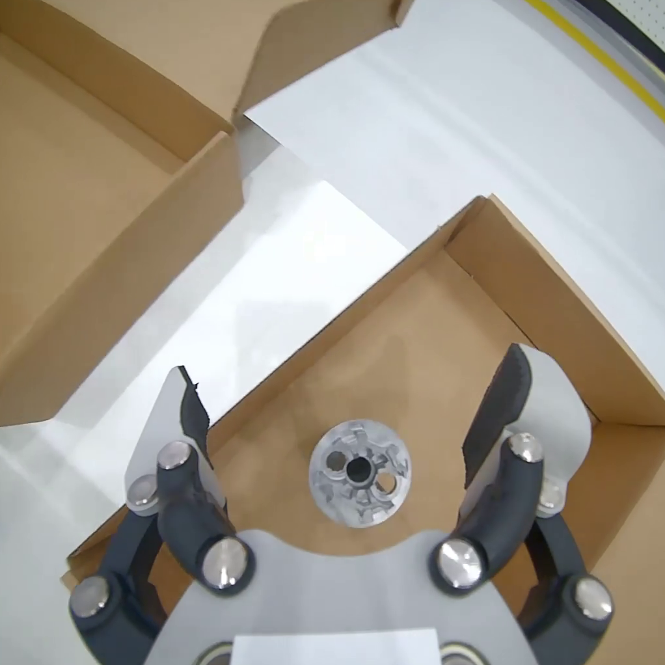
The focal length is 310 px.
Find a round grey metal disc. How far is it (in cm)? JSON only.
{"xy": [358, 467], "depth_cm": 17.2}
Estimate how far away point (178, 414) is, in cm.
9.2
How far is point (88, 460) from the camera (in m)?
0.205
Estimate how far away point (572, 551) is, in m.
0.073
